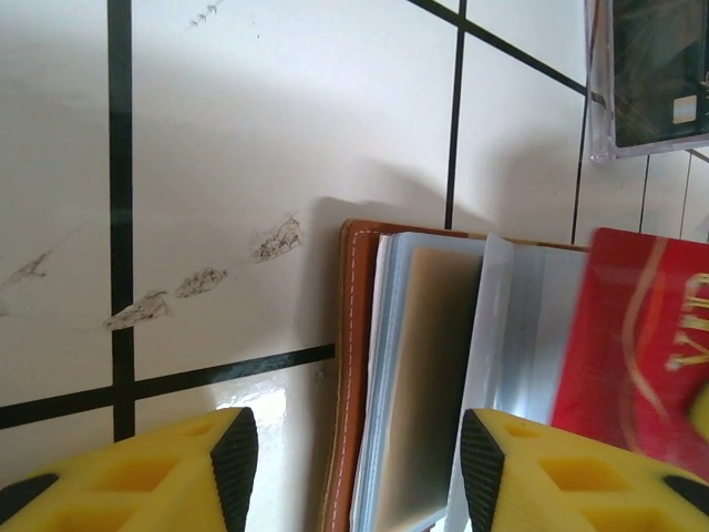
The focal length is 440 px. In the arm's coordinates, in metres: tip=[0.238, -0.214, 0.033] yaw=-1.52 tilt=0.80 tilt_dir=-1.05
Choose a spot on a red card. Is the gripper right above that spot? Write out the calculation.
Red card: at (641, 333)
Going straight down, the gripper lands at: (291, 392)
Error right in the image ≈ 0.084 m
Error up in the image ≈ 0.011 m
Image right, in the arm's axes = (cos(yaw), sin(yaw)) = (cos(-1.52), sin(-1.52)) = (0.051, -0.999)
Image up, in the arm's axes = (-sin(yaw), cos(yaw)) = (0.999, 0.051)
Move = error right × image right + error up × image up = 0.084 × (0.051, -0.999) + 0.011 × (0.999, 0.051) = (0.015, -0.083) m
Target = tip + move = (0.238, -0.214) + (0.015, -0.083) = (0.253, -0.297) m
Distance to move = √(0.015² + (-0.083)²) = 0.084 m
Lined up (within 0.02 m)? 0.084 ≥ 0.02, so no
